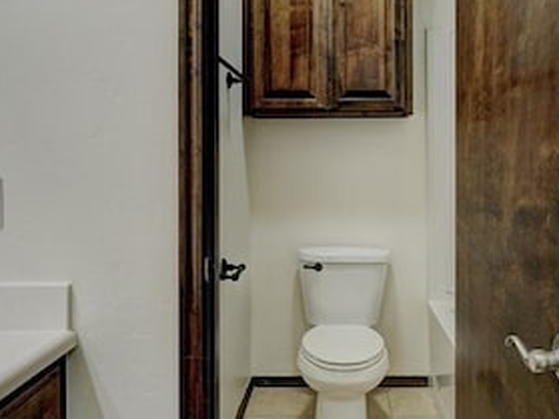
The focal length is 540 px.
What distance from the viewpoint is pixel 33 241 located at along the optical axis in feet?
4.28

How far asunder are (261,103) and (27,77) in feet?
4.57

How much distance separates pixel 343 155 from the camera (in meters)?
2.76

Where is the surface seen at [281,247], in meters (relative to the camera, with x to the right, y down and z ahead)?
(0.03, 0.19, 2.86)

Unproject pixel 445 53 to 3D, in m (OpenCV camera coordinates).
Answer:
(0.82, -0.77, 2.50)

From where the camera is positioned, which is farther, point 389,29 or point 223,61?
point 389,29

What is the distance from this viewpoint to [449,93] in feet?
8.00

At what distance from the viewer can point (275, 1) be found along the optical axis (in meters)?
2.50

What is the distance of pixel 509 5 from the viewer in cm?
92

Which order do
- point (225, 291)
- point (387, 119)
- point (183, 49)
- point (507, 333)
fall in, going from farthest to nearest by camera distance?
point (387, 119)
point (225, 291)
point (183, 49)
point (507, 333)

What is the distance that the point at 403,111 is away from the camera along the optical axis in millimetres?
2521

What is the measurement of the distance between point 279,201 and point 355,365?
997 mm

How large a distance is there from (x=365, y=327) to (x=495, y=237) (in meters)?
1.52

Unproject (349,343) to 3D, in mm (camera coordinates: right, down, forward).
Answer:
(306, 548, 2287)

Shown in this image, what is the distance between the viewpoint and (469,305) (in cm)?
123

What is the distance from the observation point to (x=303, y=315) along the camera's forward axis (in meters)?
2.89

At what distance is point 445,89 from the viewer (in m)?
2.47

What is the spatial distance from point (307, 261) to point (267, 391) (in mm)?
717

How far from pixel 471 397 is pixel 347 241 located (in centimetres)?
159

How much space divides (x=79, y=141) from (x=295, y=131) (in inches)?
63.1

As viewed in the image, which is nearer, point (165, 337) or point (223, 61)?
point (165, 337)

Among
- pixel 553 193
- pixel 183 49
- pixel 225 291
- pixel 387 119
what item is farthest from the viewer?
pixel 387 119

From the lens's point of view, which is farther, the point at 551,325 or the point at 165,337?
the point at 165,337
